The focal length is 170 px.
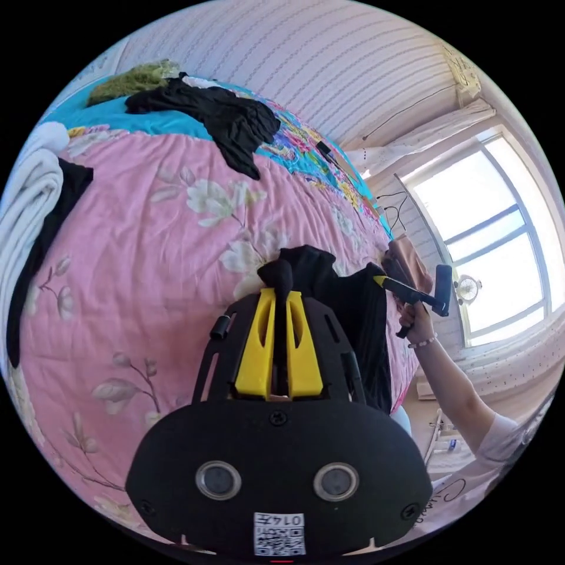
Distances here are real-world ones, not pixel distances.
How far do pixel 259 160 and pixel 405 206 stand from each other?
6.574 feet

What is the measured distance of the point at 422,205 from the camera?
1.483 metres

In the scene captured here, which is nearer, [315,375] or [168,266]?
[315,375]

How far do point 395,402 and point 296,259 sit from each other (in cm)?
66.2

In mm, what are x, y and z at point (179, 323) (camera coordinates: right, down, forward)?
(-131, 43, 181)

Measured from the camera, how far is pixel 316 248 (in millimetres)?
372

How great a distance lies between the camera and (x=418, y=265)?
73.7cm

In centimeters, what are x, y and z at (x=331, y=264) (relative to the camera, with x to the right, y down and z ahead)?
(11.7, -6.1, 40.2)

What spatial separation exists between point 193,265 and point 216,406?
0.211 m

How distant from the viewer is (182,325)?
18.3 cm

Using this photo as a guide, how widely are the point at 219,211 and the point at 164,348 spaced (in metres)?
0.237

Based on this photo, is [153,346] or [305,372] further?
[153,346]

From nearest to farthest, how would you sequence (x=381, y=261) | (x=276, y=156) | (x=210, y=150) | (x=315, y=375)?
(x=315, y=375)
(x=210, y=150)
(x=276, y=156)
(x=381, y=261)

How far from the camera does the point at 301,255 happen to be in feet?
1.002

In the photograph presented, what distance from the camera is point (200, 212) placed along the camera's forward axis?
0.794ft

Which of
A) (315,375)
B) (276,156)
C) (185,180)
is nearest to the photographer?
(315,375)

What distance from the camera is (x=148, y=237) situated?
0.584 feet

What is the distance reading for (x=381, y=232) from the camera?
0.978 m

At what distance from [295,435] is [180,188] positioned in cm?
34.7

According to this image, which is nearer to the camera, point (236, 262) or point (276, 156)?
point (236, 262)

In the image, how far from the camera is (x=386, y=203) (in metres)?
1.698

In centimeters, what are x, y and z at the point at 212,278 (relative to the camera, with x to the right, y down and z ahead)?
(-10.5, -1.6, 22.8)

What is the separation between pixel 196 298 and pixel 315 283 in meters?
0.242
